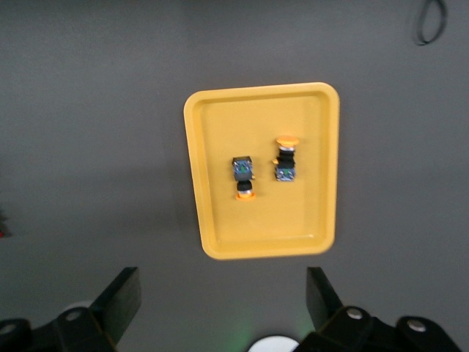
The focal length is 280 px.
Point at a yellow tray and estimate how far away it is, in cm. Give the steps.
Location: (289, 220)
Edges: (259, 86), (272, 256)
Size in pixels = sqrt((272 - 259)^2 + (256 - 86)^2) = 170 px
Physical size: about 33.5 cm
Depth = focal length * physical size / size in pixels = 280 * 33.5 / 170 = 55.2 cm
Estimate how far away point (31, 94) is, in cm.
50.9
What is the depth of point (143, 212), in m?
0.58
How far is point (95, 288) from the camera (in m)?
0.65
